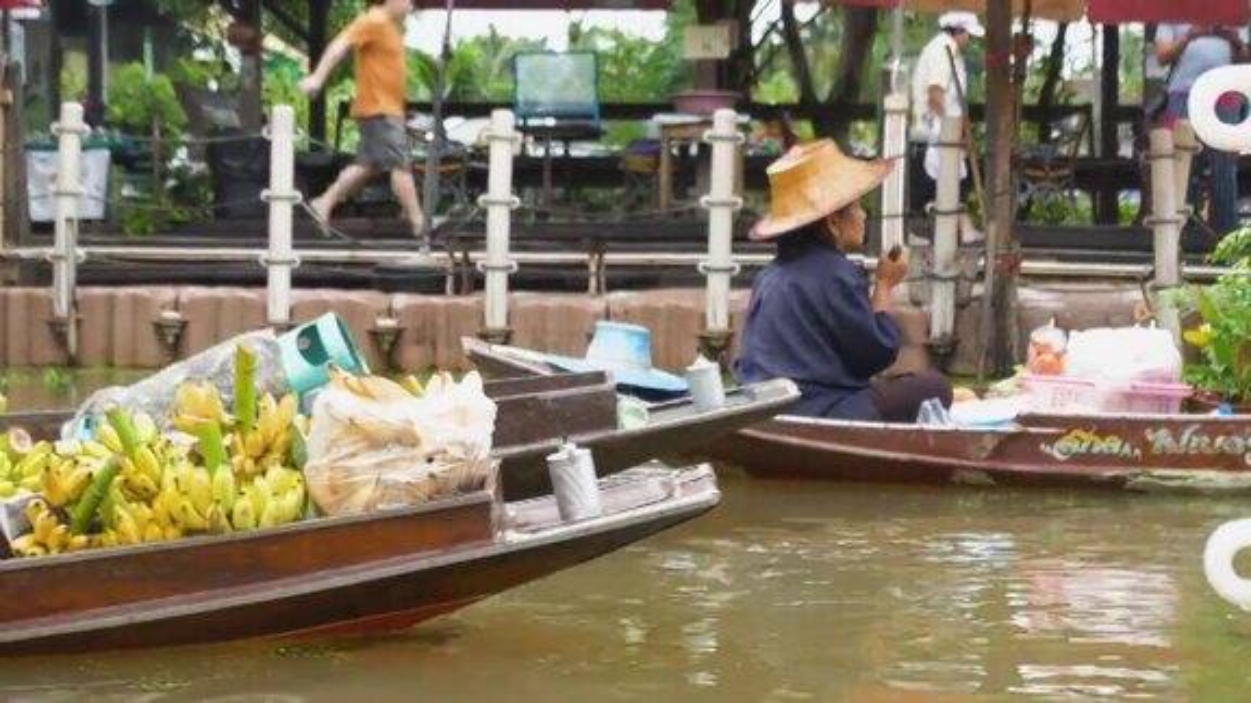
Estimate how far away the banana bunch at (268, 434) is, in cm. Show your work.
Edge pixels: (262, 395), (262, 472)
Physical span: about 20.6 cm
Span in pixels = 472 - 395 = 77 px
Focal length: about 2810 px
Distance from the camera = focal length * physical span / span in pixels = 2810 * 20.6 / 77 = 751.8 cm
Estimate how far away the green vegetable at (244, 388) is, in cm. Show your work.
Edge pixels: (244, 346), (243, 431)
Physical span: about 23.0 cm
Span in pixels = sqrt((244 - 243)^2 + (431 - 346)^2) = 85 px
Distance from the camera = focal length * physical span / span in pixels = 2810 * 23.0 / 85 = 760.4 cm
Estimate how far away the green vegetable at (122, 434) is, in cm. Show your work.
Edge pixels: (112, 409), (134, 453)
Physical span: about 13.0 cm
Span in pixels = sqrt((134 - 112)^2 + (453 - 409)^2) = 49 px
Distance from the camera = focal length * physical span / span in pixels = 2810 * 13.0 / 49 = 745.5 cm
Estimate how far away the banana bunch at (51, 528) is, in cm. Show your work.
Edge pixels: (10, 542), (92, 542)
Physical span: about 20.9 cm
Span in pixels = 92 - 10 = 82 px
Distance from the camera = focal length * physical span / span in pixels = 2810 * 20.9 / 82 = 716.2 cm
